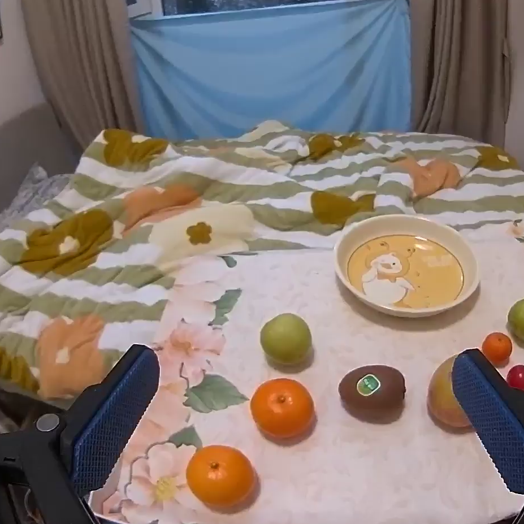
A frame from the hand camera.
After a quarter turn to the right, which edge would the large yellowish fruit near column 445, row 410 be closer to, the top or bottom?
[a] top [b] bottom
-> [b] bottom
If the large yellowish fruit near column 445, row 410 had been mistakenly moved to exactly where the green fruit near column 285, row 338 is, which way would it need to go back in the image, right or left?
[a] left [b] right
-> [b] right
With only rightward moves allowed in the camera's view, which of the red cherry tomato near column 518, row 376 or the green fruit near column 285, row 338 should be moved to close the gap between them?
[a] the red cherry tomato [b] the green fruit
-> [b] the green fruit
